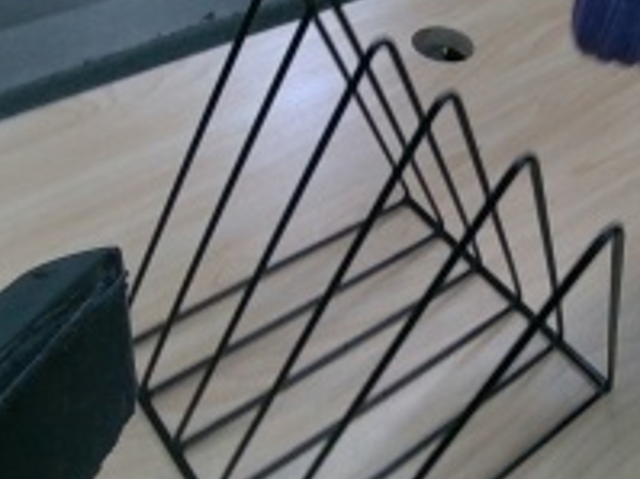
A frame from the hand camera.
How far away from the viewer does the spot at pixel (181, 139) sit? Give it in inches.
approximately 18 in
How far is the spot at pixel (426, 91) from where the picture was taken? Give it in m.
approximately 0.49 m
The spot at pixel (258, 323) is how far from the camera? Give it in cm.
approximately 36 cm
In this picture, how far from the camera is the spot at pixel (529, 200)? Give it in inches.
approximately 17 in
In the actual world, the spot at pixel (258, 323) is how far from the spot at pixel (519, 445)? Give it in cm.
approximately 14 cm
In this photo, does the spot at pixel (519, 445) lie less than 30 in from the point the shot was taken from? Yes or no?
yes
